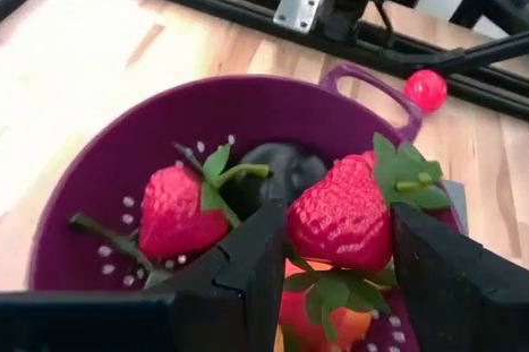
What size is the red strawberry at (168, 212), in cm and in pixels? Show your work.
Real size ~ 3.1 cm
Opposite edges: (147, 182), (194, 250)
Apparent size = sqrt((194 - 147)**2 + (250 - 182)**2) = 83 px
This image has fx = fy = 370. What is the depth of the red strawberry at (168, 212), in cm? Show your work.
Depth = focal length * real size / apparent size = 370 * 3.1 / 83 = 13.8 cm
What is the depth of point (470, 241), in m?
0.08
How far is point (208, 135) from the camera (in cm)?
17.9
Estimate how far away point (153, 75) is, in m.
0.42
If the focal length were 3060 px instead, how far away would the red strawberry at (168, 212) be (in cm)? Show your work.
Depth = focal length * real size / apparent size = 3060 * 3.1 / 83 = 114.3 cm
